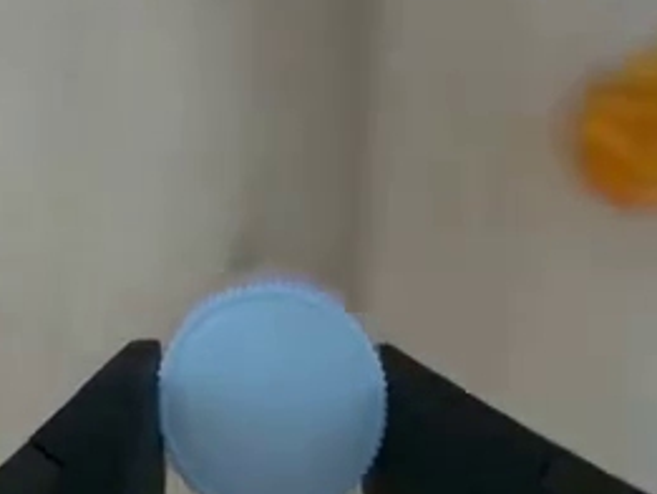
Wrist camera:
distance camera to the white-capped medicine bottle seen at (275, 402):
9cm
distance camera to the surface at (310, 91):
26cm
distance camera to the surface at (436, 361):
21cm
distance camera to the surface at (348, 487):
9cm
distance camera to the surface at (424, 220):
22cm
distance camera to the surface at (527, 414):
22cm
